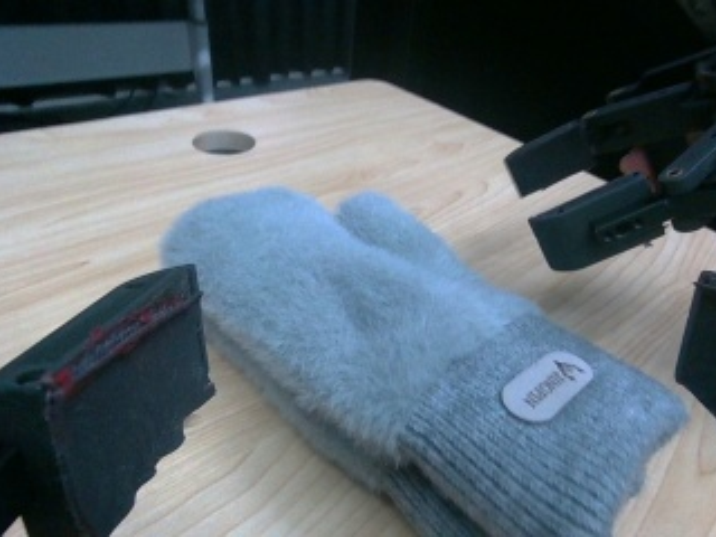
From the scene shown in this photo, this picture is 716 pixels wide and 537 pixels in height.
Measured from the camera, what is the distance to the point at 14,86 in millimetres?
1392

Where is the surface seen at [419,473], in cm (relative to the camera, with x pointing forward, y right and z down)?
(15.6, 2.0, 6.6)

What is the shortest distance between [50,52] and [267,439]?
1.60 m

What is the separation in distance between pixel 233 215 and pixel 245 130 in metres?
0.24

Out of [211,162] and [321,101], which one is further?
[321,101]

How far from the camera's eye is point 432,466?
140mm

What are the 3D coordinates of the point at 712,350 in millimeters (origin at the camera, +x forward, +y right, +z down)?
(79, 61, 14)

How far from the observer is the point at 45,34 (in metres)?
1.38

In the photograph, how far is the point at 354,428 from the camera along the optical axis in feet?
0.51

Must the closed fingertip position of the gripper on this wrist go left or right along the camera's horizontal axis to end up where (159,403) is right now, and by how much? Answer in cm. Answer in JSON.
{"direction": "left", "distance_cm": 4.9}

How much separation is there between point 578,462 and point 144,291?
0.369 feet

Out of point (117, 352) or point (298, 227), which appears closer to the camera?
point (117, 352)

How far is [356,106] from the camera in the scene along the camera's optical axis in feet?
1.69

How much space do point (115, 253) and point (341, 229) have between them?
0.14 metres

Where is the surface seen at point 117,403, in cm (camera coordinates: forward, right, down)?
(6.8, -3.2, 1.8)

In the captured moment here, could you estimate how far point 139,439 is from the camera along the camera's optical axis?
0.07m

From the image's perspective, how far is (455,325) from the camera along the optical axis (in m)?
0.17

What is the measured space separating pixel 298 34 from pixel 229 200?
6.580ft

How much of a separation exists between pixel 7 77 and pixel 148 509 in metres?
1.59

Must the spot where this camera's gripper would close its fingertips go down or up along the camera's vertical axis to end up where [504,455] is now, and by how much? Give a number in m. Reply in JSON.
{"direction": "down", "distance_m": 0.044}

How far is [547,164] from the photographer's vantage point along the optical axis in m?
0.24

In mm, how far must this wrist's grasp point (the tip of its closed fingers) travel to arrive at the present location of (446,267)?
92

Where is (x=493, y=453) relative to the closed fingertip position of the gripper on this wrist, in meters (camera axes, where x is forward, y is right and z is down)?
(0.019, 0.019, 0.043)

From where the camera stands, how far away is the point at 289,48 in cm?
202.0

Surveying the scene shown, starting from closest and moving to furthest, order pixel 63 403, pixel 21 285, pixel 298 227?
pixel 63 403, pixel 298 227, pixel 21 285

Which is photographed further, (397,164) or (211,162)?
(397,164)

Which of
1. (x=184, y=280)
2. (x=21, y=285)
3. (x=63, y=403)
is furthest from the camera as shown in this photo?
(x=21, y=285)
